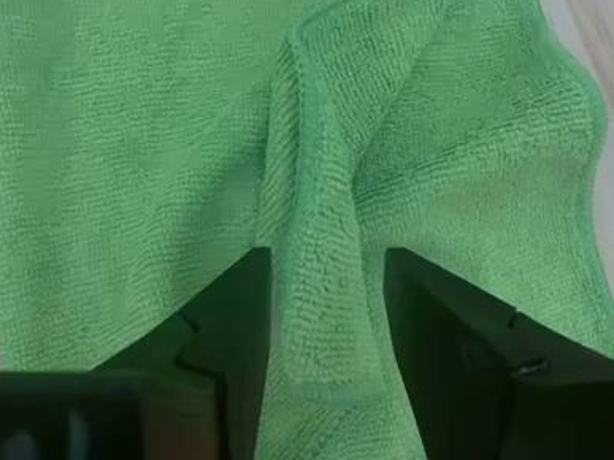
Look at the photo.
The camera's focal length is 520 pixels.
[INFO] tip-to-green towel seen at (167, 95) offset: Left: 4.9 centimeters / up: 2.0 centimeters / forward: 7.9 centimeters
